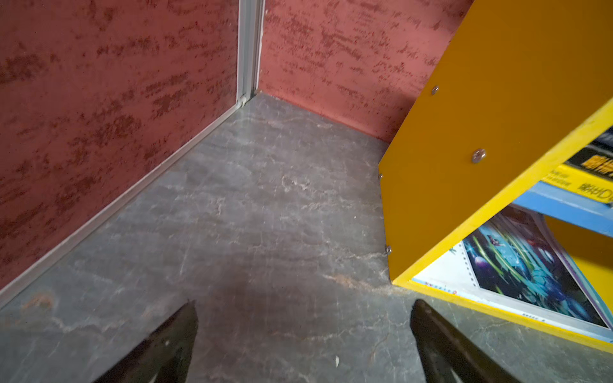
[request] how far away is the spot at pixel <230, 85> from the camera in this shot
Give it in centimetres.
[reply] 43.8
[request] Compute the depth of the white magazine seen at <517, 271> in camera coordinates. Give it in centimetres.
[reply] 26.3
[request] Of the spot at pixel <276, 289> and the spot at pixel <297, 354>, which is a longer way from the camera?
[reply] spot at pixel <276, 289>
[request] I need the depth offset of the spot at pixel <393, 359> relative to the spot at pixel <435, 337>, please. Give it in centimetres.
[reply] 10.8
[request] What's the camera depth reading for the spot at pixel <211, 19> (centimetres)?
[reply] 31.8
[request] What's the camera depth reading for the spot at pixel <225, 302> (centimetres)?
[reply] 18.2
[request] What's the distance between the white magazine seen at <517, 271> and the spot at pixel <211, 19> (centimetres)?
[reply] 51.9
